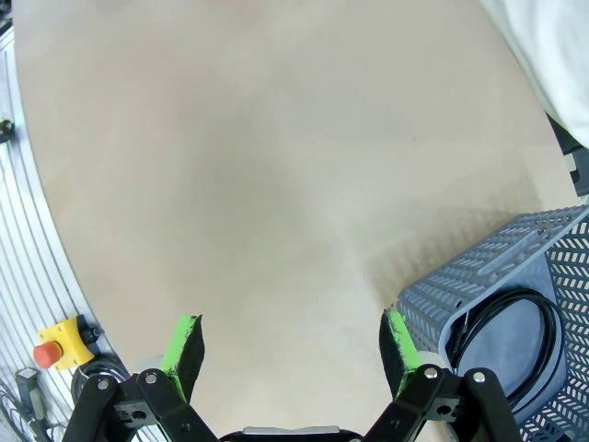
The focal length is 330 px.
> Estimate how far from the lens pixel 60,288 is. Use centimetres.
46.0 centimetres, roughly.
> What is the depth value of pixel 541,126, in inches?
About 12.6 inches.
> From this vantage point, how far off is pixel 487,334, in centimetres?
It's 32.4 centimetres away.
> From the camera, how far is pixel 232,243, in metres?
Looks like 0.318 metres.
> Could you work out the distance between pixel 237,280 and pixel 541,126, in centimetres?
That's roughly 40.4 centimetres.
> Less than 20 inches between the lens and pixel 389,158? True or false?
True
